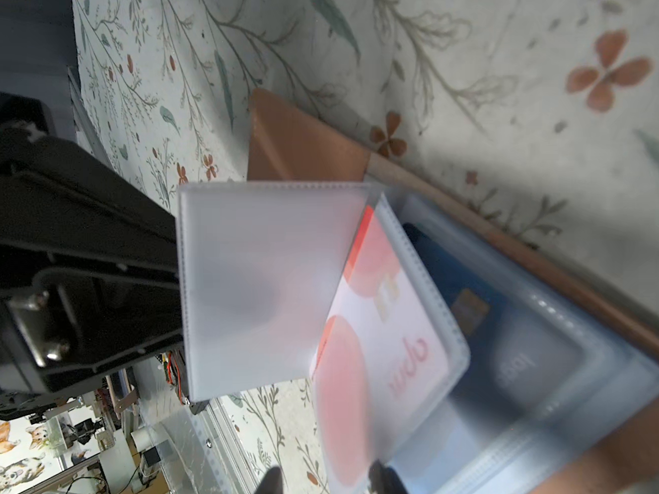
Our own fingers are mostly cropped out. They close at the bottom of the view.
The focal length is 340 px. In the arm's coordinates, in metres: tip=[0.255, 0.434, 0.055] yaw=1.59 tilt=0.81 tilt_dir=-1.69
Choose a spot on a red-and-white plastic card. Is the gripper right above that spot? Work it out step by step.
Red-and-white plastic card: pixel (399, 344)
Spot straight below the gripper: (361, 467)
Offset right in the picture ~ 0.009 m
Offset up in the picture ~ 0.042 m
Picture right, in the arm's axes = (cos(yaw), sin(yaw)) = (cos(1.59), sin(1.59)) = (-0.019, 1.000)
Picture up, in the arm's axes = (-sin(yaw), cos(yaw)) = (-1.000, -0.019)
Move = offset right * picture right + offset up * picture up = 0.009 * (-0.019, 1.000) + 0.042 * (-1.000, -0.019) = (-0.042, 0.008) m
Target = tip + move = (0.255, 0.434) + (-0.042, 0.008) = (0.213, 0.442) m
Length of the move = sqrt((-0.042)**2 + 0.008**2) = 0.043 m
Lined up (within 0.02 m)? 0.043 >= 0.02, so no
